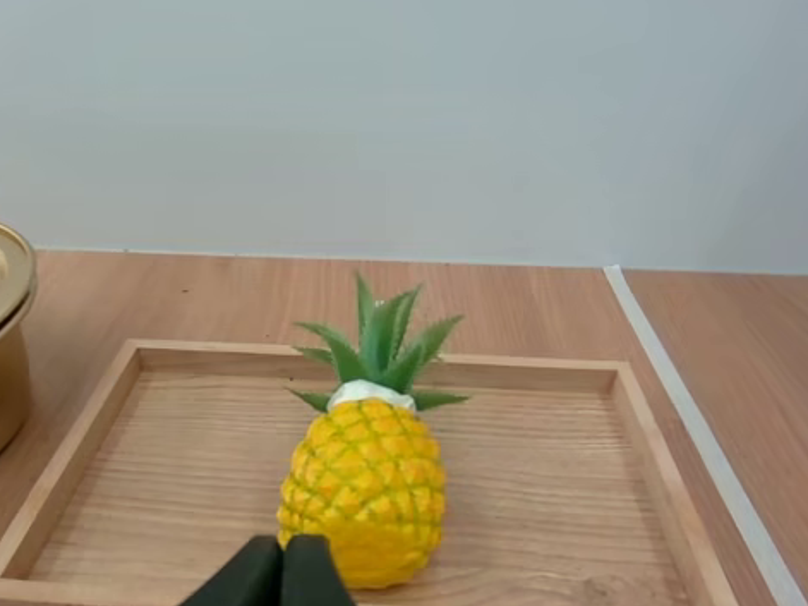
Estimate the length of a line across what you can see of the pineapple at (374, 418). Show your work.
Physical span ≈ 11.3 cm
Edges: (356, 588), (388, 301)
Apparent span = √((388 - 356)² + (588 - 301)²) = 289 px
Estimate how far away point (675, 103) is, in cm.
40.8
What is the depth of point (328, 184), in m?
0.448
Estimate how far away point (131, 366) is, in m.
0.339
